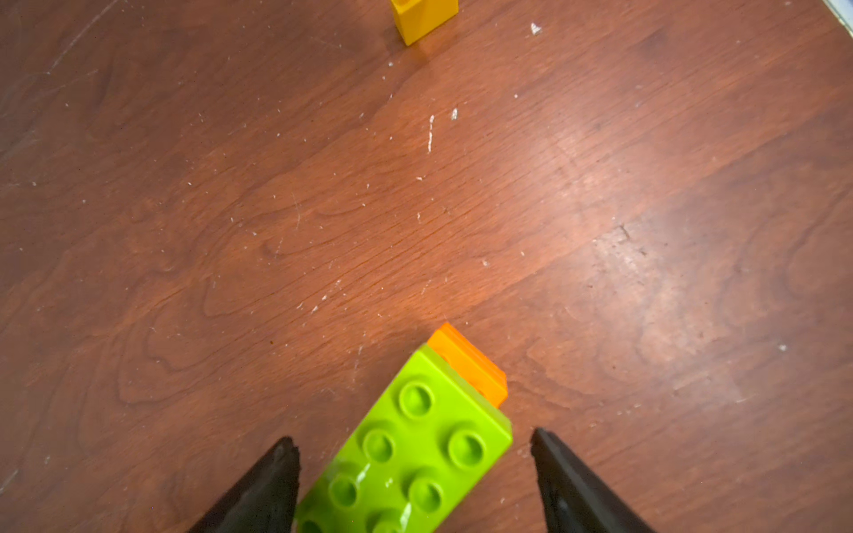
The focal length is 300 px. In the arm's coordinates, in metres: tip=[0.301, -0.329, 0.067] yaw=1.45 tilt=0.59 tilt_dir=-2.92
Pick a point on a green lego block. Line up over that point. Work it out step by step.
Green lego block: pixel (416, 453)
Where the gripper would land: (420, 443)
Gap right in the picture ≈ 0.002 m
Gap up in the picture ≈ 0.004 m
Picture right, in the arm's axes = (cos(yaw), sin(yaw)) = (cos(1.45), sin(1.45)) = (0.121, 0.993)
Picture up, in the arm's axes = (-sin(yaw), cos(yaw)) = (-0.993, 0.121)
Move = gap right × picture right + gap up × picture up = 0.002 × (0.121, 0.993) + 0.004 × (-0.993, 0.121) = (-0.004, 0.002) m
New position = tip + move = (0.301, -0.329) + (-0.004, 0.002) = (0.297, -0.327) m
Length of the move = √((-0.004)² + 0.002²) = 0.004 m
Lined up before the move (within 0.02 m)? 0.004 < 0.02, so yes
